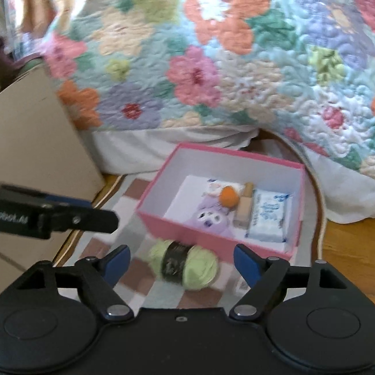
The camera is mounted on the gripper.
The box at (183, 230) sits 13.9 inches from the camera.
The beige panel at (25, 130) sits 12.8 inches from the camera.
The spot at pixel (324, 116) lies at roughly 11.8 inches from the camera.
